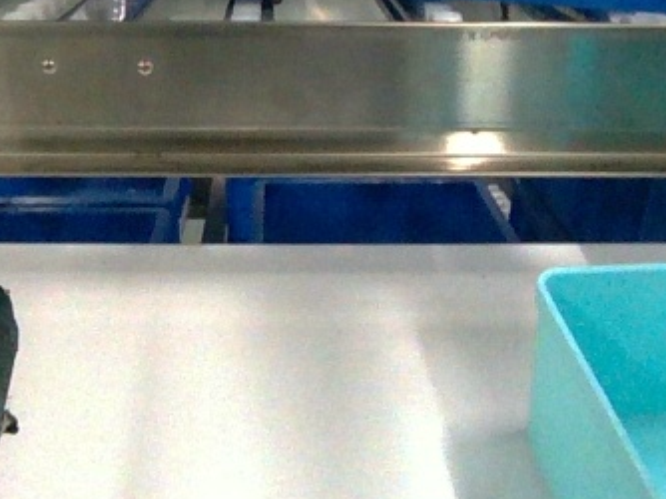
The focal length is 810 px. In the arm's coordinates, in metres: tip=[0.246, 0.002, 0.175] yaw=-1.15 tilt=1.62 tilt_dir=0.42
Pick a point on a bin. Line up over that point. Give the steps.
Bin: at (605, 434)
Going straight down, the gripper lands: below the picture
Gap right in the picture: about 0.119 m
Gap up in the picture: about 0.144 m
Picture right, in the arm's axes = (cos(yaw), sin(yaw)) = (cos(-1.15), sin(-1.15)) = (0.408, -0.913)
Picture up, in the arm's axes = (-sin(yaw), cos(yaw)) = (0.913, 0.408)
Move = gap right * picture right + gap up * picture up = 0.119 * (0.408, -0.913) + 0.144 * (0.913, 0.408) = (0.180, -0.050) m
Goal = tip + move = (0.246, 0.002) + (0.180, -0.050) = (0.426, -0.048) m
Distance to move = sqrt(0.180^2 + (-0.050)^2) = 0.187 m
Lined up to begin with (within 0.02 m)? 0.187 >= 0.02, so no
